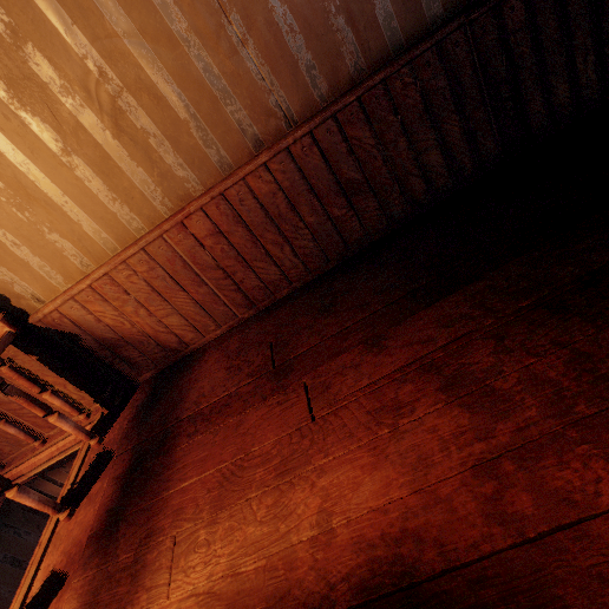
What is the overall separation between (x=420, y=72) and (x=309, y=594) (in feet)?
7.90

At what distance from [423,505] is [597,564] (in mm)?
454

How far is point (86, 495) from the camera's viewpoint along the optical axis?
2.29 m

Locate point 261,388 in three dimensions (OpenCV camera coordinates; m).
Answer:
(-0.24, 0.47, 2.09)

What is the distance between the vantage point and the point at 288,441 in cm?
171

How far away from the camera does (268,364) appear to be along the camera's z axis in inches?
87.4

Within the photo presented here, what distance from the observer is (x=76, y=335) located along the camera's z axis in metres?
2.69

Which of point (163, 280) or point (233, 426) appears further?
point (163, 280)

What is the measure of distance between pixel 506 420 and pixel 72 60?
2.48 meters

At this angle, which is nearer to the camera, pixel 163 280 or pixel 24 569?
pixel 163 280

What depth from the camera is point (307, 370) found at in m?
1.99

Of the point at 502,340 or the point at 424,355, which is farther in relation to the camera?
the point at 424,355

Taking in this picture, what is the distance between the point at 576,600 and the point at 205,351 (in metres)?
2.37

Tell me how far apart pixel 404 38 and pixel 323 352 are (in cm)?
168

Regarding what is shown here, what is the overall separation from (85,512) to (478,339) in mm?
2333

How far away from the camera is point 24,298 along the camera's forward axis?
2.54 m

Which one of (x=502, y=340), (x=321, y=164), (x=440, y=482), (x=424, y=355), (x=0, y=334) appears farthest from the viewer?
(x=0, y=334)

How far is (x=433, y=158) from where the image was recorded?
2287 mm

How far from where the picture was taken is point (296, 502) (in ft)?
4.80

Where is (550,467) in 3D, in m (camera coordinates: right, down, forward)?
(0.72, 0.48, 1.08)

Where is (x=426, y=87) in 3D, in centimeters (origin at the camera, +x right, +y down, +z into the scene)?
(67, -117, 208)

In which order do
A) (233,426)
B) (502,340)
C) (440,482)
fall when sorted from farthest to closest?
(233,426), (502,340), (440,482)

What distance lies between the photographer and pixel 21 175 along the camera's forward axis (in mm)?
2143
